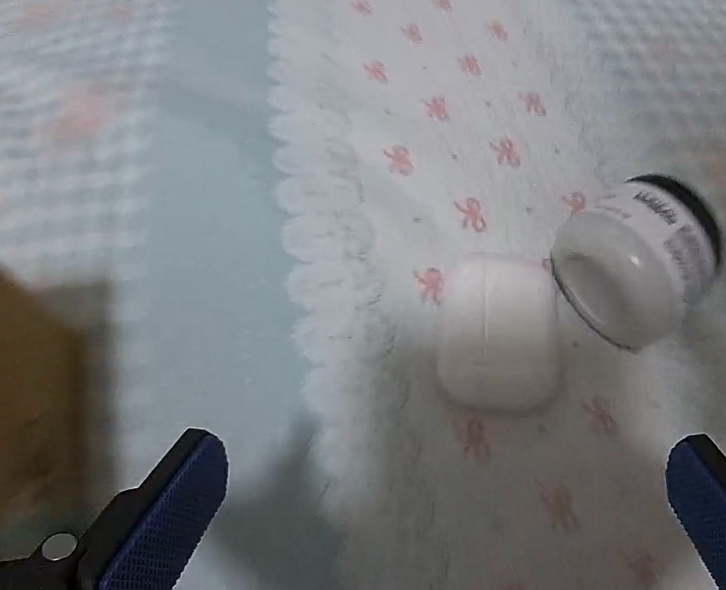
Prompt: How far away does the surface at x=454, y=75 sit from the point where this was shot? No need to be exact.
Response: About 25 centimeters

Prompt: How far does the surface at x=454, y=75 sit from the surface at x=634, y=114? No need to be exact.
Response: About 10 centimeters

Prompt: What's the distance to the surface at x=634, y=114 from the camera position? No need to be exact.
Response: About 23 centimeters

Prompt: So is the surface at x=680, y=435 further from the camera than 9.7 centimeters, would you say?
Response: Yes

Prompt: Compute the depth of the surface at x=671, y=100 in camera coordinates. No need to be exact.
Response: About 24 centimeters

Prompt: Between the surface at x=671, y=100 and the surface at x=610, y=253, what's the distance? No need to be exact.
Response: About 15 centimeters

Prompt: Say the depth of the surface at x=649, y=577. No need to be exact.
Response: About 14 centimeters

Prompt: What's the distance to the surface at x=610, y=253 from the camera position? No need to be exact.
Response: About 16 centimeters

